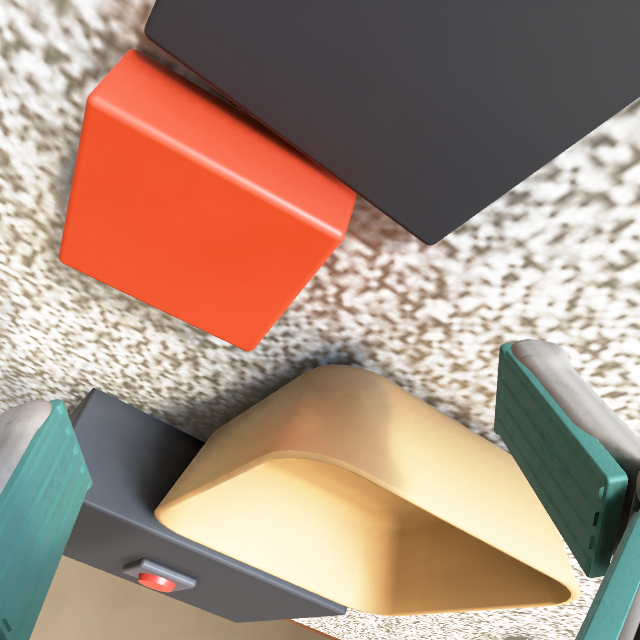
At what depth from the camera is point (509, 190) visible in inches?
4.96

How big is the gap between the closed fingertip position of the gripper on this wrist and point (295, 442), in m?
0.036

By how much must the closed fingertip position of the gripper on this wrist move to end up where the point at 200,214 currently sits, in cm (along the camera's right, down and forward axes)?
(-2.0, -4.5, -0.2)

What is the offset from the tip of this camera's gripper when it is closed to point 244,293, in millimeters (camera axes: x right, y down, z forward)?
(-13, -28, 16)

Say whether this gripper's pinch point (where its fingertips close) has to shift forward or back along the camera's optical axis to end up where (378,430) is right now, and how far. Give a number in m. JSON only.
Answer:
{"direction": "forward", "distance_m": 0.045}

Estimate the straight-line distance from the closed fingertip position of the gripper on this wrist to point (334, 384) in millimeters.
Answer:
55

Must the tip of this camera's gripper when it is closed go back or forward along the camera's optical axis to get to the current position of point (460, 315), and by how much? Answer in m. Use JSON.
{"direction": "forward", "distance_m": 0.037}

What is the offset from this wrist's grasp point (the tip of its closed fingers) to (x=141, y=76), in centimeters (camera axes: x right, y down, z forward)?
(-3.1, -7.3, -1.1)

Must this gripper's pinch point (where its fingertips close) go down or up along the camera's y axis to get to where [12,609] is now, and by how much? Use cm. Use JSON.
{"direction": "down", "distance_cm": 2.7}

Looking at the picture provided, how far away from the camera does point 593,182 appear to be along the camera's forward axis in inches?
5.03

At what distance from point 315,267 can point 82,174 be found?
0.057m

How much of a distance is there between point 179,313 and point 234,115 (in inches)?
2.34

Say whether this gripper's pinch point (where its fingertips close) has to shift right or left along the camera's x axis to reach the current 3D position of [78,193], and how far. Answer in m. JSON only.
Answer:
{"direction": "left", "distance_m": 0.050}

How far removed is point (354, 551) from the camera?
0.294m

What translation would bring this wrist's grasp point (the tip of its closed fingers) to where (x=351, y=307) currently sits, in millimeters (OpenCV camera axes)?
(17, -25, 45)

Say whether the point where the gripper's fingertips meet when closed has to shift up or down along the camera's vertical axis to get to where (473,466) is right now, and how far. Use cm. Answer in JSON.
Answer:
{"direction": "down", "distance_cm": 2.9}

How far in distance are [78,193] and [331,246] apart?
6.1 cm

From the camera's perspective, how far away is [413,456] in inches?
7.18

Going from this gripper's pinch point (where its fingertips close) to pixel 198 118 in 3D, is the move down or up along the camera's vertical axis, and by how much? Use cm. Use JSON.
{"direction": "up", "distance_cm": 6.5}

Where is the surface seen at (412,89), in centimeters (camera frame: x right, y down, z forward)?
(1.8, -4.5, 11.2)
